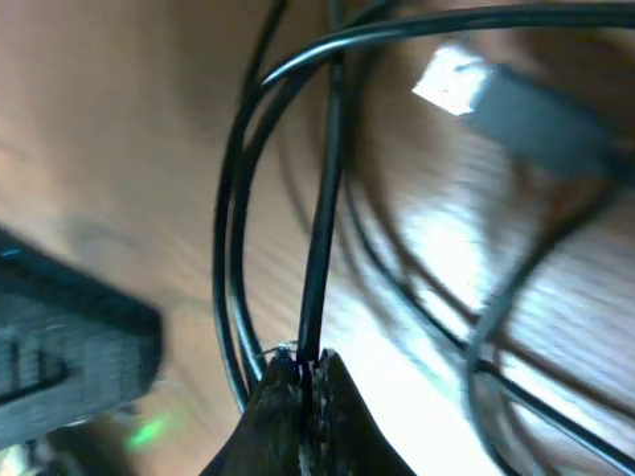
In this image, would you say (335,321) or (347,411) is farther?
(335,321)

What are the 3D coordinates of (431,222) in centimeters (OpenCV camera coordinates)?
(3.7, -0.5, 14.0)

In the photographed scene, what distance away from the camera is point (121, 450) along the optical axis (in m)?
0.315

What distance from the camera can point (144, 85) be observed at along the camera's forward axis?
21.3cm

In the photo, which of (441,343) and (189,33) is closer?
(441,343)

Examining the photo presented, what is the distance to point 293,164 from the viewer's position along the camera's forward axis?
0.168 meters

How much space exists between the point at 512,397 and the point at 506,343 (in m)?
0.018

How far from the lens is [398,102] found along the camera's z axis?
13.8cm

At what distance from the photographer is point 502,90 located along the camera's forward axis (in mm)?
120

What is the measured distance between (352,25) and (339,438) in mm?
128

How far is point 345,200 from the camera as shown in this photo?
156mm

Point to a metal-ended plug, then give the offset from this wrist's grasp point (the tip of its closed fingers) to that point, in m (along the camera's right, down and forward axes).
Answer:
[455, 79], offset (0.045, -0.081, 0.032)

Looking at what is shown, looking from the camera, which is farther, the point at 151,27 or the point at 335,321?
the point at 151,27

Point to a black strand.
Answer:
[320,213]

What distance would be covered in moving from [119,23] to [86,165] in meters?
0.092

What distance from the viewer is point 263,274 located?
18.9cm

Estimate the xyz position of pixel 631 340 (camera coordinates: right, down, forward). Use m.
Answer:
(0.081, 0.027, 0.114)

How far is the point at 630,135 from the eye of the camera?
0.350ft

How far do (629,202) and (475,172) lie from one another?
0.038 meters
